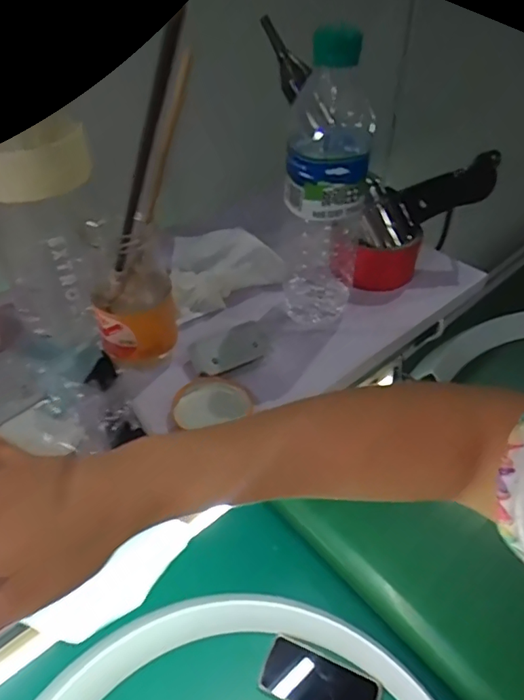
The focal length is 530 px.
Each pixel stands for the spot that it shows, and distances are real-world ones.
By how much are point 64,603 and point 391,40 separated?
2.550 ft

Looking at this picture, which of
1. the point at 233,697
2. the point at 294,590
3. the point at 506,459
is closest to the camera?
the point at 506,459

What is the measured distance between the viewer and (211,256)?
53.7 centimetres

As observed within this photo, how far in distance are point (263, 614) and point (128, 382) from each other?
20.99 inches

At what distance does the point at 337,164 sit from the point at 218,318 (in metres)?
0.171

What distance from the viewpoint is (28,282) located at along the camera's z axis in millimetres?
413

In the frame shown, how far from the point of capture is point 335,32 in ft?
1.095

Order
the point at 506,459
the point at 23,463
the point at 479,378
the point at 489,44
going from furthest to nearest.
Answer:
the point at 479,378, the point at 489,44, the point at 23,463, the point at 506,459

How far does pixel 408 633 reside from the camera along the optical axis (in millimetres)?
760

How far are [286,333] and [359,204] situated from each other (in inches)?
4.84

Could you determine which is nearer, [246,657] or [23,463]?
[23,463]

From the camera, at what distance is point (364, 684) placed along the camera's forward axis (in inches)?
29.33

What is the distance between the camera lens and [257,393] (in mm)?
412

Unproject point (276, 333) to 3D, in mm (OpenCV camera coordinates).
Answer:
(12, -14, 452)

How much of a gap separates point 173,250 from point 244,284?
10.4cm

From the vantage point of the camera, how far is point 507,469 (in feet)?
0.945

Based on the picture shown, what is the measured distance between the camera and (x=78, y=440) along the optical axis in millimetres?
365

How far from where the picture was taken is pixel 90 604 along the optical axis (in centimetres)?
30.0

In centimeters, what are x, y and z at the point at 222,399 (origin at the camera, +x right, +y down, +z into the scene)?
(-3.0, 3.7, 39.4)

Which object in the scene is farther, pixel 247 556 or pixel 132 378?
pixel 247 556

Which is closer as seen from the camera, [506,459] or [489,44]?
[506,459]

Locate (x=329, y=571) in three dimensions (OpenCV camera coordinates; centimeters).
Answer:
(10.7, 35.0, 83.6)

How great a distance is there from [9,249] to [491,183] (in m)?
0.404
